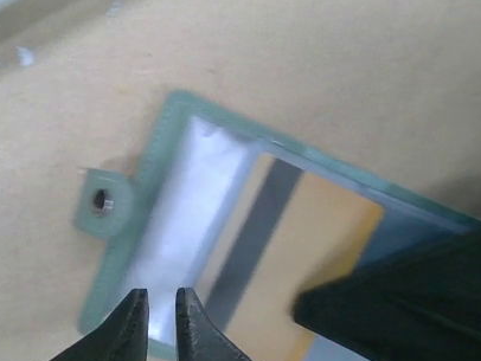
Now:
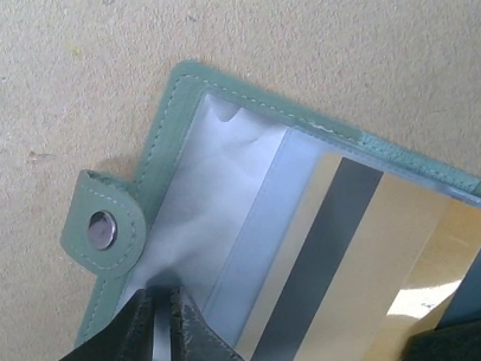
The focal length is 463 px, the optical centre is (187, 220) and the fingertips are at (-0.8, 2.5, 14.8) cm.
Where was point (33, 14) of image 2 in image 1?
[89, 61]
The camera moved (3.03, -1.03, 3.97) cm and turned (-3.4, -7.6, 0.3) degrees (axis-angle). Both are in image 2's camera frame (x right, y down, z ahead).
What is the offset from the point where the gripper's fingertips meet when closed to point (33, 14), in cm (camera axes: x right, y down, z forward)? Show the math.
In image 1: (89, 61)
Lens distortion: small
With the camera's turn undone = (89, 61) rotated by (3.4, 7.6, -0.3) degrees = (149, 33)
Disparity in x = 149 - 33 = 116 px
Pixels from centre = 149 - 187 = -38 px
Depth = (focal length · move right - pixels from centre · move ahead) / disparity = (463 · 3.03 - (-38) · 3.97) / 116 = (1402.89 - (-150.86)) / 116 = 1553.75 / 116 = 13.4 cm
Right of the camera = (x - centre x) · depth / focal length = (33 - 187) · 13.4 / 463 = -4.5 cm
Down from the camera = (y - centre y) · depth / focal length = (14 - 220) · 13.4 / 463 = -6.0 cm
From the fingertips = (right, down, depth) - fingertips = (-4.5, -6.0, 13.4) - (-0.8, 2.5, 14.8) = (-3.7, -8.5, -1.4) cm
Between the fingers? no
